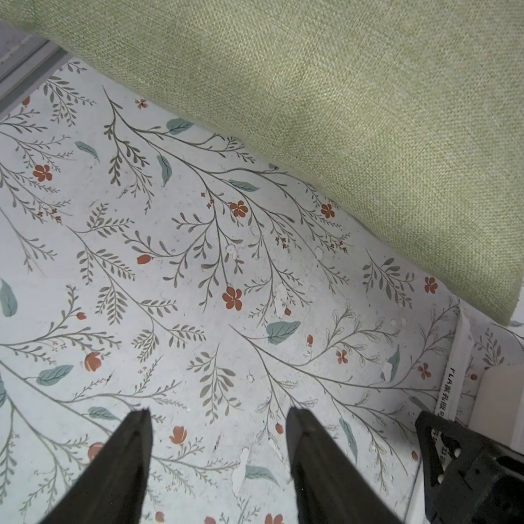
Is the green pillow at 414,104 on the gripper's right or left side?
Right.
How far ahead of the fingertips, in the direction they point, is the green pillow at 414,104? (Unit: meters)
0.112 meters.
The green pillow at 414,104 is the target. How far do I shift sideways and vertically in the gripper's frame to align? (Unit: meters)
Right 0.101 meters, then up 0.087 meters.
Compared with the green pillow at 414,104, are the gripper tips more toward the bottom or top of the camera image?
Bottom.
